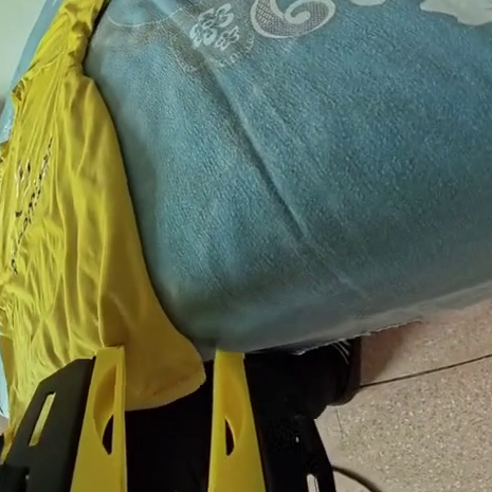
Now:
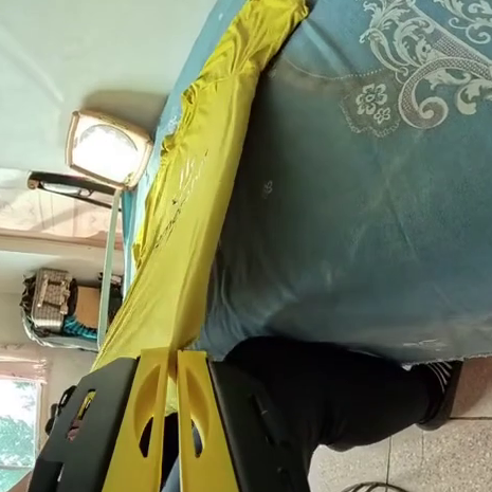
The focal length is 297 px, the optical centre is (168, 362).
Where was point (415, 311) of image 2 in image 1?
[317, 318]
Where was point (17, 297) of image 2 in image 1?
out of view
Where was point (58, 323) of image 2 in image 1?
out of view
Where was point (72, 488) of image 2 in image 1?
on the gripper
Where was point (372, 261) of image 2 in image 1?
[238, 258]
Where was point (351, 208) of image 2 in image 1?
[193, 179]
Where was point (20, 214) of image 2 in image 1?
out of view
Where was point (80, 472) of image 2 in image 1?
on the gripper
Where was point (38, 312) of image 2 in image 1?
out of view
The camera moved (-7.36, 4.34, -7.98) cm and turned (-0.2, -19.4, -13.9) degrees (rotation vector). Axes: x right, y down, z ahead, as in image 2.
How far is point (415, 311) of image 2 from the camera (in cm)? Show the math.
In image 1: (317, 318)
Lens distortion: too large to triangulate
Depth by eye: about 19.5 cm
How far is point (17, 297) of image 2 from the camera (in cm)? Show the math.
In image 1: out of view, so can't triangulate
Depth by eye: about 321.9 cm
